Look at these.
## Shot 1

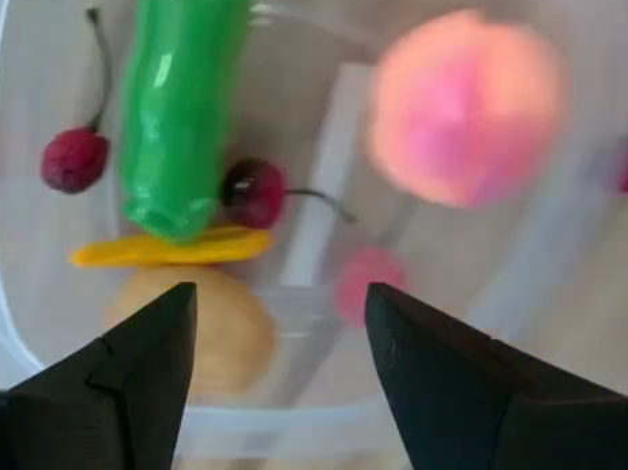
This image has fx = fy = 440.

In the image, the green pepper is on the left.
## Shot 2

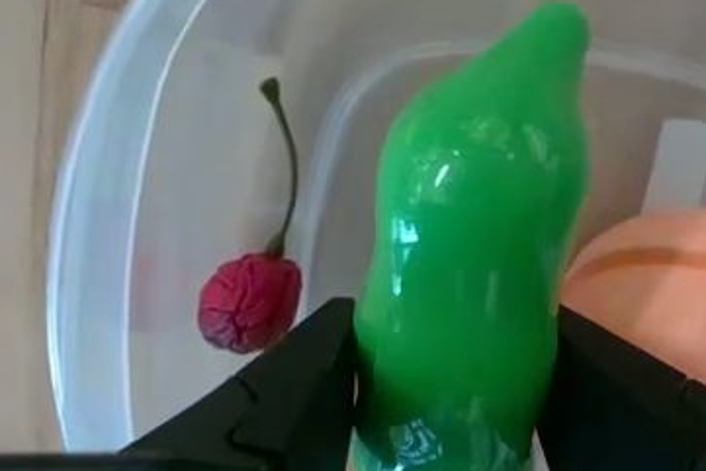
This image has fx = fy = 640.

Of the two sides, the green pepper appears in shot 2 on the right.
